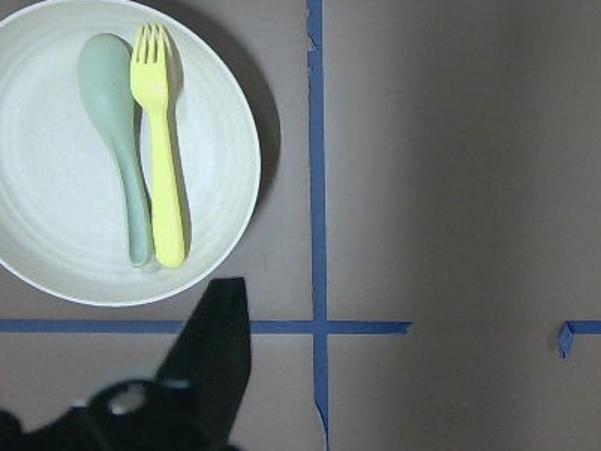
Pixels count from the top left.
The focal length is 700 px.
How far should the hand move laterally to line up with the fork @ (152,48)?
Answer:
17.2 centimetres left
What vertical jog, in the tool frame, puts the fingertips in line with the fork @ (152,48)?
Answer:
2.8 centimetres up
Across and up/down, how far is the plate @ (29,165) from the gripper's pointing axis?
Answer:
26.4 centimetres left / 5.0 centimetres down
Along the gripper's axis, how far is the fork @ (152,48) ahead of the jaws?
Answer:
27.5 centimetres
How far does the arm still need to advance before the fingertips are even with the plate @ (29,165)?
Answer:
28.8 centimetres
